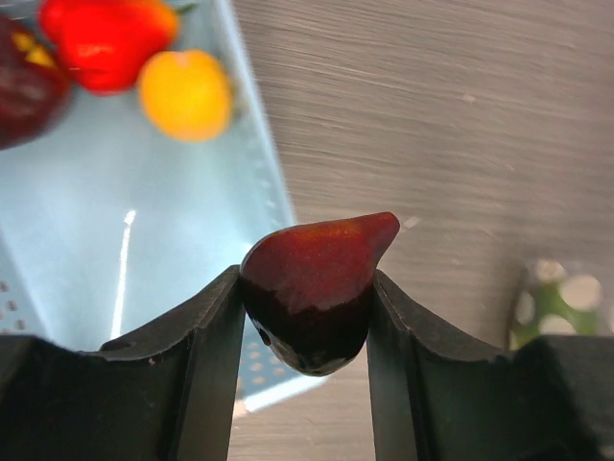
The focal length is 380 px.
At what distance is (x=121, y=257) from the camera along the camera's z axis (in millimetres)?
291

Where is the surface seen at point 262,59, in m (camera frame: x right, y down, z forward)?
(-0.035, -0.135, 0.292)

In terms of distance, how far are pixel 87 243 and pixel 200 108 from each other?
0.142 m

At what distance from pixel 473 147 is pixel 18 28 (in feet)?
1.129

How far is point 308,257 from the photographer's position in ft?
0.397

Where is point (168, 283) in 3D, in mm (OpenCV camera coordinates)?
(-111, 41, 300)

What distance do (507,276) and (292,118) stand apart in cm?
25.2

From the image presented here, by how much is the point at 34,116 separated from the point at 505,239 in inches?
15.07

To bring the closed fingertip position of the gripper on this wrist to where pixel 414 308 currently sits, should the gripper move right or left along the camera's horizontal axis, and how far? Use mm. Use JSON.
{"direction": "right", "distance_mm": 31}

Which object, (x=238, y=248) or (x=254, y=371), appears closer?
(x=254, y=371)

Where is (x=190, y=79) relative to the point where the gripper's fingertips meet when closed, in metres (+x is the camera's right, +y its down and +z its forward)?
(-0.069, -0.110, 0.078)

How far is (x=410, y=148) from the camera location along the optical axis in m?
0.325

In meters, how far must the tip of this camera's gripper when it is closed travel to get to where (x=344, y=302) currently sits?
0.035

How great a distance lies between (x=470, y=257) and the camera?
1.150 feet

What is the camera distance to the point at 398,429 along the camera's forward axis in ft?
0.276

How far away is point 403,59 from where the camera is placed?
1.027ft

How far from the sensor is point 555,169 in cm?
35.5

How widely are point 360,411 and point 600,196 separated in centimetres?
31.6

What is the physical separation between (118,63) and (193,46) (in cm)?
6.9

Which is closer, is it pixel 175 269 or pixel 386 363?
pixel 386 363

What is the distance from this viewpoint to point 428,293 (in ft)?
1.139

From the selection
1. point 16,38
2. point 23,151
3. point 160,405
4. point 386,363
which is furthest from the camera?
point 23,151

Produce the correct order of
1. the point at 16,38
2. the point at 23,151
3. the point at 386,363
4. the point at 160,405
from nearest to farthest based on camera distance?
the point at 160,405, the point at 386,363, the point at 16,38, the point at 23,151

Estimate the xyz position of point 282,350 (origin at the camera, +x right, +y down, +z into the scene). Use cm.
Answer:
(-0.8, 3.9, 12.5)

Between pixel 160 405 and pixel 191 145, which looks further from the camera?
pixel 191 145

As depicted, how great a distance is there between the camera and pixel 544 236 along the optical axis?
0.363 m

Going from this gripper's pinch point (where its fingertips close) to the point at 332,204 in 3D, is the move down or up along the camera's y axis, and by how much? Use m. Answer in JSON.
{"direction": "up", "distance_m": 0.041}
